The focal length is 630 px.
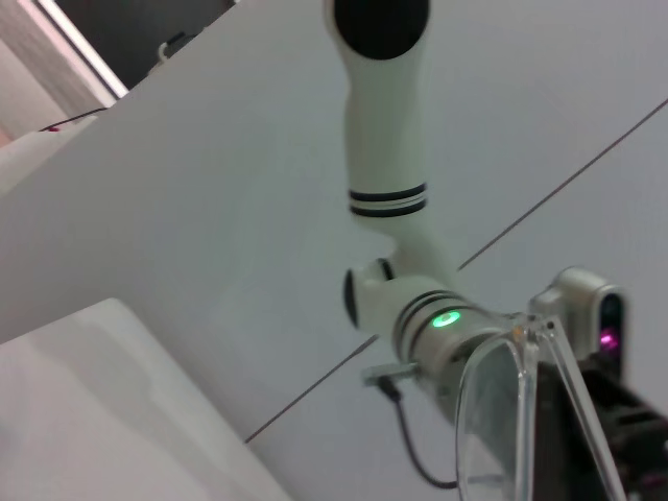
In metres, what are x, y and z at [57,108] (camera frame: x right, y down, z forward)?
(-1.859, -0.945, 4.188)

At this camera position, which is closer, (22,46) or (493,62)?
(493,62)

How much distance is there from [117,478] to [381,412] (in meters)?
0.373

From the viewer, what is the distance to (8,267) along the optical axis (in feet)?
2.355

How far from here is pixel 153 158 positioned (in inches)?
27.95

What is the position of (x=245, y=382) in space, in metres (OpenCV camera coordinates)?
(-0.110, 0.151, 0.730)

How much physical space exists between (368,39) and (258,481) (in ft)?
1.614

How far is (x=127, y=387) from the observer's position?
53.8cm

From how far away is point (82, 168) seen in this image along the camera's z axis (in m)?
0.711

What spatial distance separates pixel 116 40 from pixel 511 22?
4.448m

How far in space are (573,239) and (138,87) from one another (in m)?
0.517

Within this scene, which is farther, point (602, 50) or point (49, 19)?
point (49, 19)

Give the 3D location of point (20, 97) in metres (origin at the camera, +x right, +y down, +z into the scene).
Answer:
(-1.851, -0.891, 3.681)

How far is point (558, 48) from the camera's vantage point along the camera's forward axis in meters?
0.701

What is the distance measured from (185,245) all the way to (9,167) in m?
1.395

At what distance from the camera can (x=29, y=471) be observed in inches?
13.57

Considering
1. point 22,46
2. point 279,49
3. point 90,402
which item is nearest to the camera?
point 90,402

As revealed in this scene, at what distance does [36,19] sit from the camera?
4.711 metres

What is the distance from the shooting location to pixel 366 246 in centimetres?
71.8

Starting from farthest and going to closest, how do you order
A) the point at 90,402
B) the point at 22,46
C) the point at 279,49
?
1. the point at 22,46
2. the point at 279,49
3. the point at 90,402

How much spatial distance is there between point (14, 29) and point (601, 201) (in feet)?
15.534

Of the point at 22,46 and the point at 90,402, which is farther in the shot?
the point at 22,46

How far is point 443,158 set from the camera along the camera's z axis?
2.325 feet
